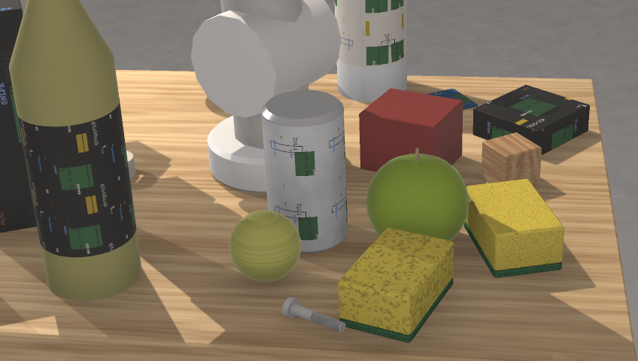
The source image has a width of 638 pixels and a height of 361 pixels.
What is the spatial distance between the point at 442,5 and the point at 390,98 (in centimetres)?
240.6

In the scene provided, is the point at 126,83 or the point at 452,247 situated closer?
the point at 452,247

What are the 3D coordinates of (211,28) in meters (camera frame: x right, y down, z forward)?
(-0.094, -0.132, 0.991)

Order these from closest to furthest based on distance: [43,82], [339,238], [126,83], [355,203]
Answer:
[43,82], [339,238], [355,203], [126,83]

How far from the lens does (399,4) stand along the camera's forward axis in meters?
1.176

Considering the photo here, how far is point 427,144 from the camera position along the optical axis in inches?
40.22

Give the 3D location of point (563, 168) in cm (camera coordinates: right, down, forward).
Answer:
(22.8, -1.1, 105.4)

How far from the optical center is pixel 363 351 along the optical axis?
2.665 feet

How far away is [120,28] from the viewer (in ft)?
10.995

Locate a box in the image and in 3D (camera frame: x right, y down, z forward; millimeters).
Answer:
(533,117), at (205, -60, 1089)

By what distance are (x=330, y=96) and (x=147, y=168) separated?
252 mm

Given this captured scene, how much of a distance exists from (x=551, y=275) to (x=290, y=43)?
0.299 m

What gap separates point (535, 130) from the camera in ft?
3.493

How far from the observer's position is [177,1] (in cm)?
355.8

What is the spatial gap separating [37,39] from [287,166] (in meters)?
0.218

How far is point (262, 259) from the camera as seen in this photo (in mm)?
867

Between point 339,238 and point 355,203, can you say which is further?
point 355,203

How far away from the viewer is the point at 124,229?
2.884 ft
